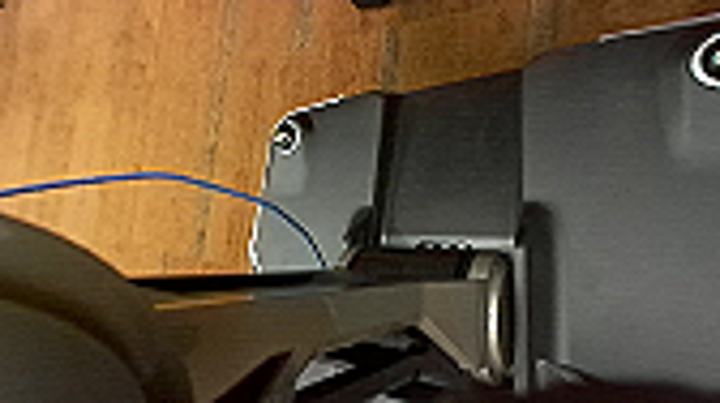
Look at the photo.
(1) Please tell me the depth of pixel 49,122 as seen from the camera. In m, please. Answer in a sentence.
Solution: The estimated depth of pixel 49,122 from the camera is 2.090 metres.
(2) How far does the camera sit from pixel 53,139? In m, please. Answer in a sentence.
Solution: The range from the camera to pixel 53,139 is 2.021 metres.
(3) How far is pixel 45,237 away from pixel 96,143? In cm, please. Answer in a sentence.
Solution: The straight-line distance between pixel 45,237 and pixel 96,143 is 195.3 centimetres.
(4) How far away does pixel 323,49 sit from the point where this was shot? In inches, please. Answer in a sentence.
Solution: The distance from the camera to pixel 323,49 is 39.2 inches.
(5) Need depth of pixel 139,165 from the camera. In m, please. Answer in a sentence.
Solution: Along the camera's viewing axis, pixel 139,165 is 1.469 metres out.
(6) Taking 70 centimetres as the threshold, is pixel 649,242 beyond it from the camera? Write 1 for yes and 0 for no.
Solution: 0
